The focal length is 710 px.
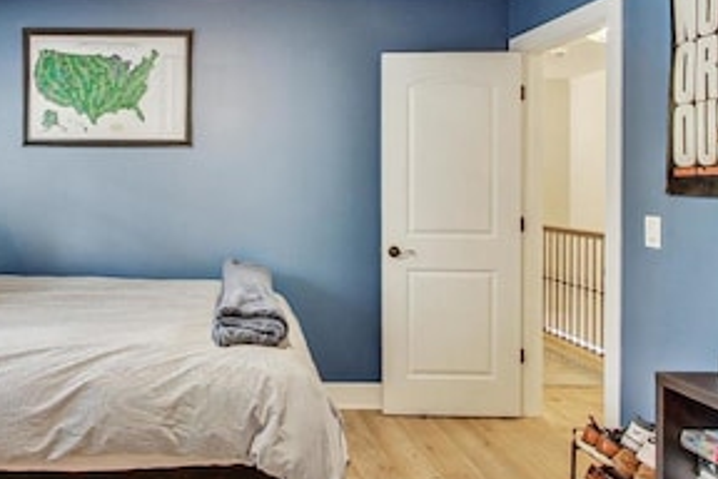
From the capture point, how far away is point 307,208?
4.37m

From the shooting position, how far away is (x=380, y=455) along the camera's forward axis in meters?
3.65

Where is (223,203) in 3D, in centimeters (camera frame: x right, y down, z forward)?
(-84, -22, 426)

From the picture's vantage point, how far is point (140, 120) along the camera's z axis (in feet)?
13.5

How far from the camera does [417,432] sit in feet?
13.2

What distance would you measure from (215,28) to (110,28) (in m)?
0.63

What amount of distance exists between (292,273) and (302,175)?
23.4 inches

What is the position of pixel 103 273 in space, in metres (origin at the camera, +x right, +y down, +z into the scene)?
(-1.56, 0.21, 4.13)

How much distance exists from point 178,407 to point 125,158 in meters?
2.30

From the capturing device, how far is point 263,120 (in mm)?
4289

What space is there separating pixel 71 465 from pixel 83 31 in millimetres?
2772

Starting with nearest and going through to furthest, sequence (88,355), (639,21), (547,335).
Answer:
1. (88,355)
2. (639,21)
3. (547,335)

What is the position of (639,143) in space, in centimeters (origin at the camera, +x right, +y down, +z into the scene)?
(111, -40, 328)

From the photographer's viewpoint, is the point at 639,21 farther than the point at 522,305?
No

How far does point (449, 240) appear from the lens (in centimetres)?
433

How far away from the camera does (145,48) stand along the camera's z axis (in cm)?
409

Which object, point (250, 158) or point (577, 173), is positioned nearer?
point (250, 158)

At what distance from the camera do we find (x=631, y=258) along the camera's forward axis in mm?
3345

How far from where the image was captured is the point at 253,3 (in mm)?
4230

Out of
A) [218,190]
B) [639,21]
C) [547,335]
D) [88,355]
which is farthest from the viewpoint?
[547,335]

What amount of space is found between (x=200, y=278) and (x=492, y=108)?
1.96 meters

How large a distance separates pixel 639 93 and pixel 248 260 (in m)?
2.19

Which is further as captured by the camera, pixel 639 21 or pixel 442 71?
pixel 442 71
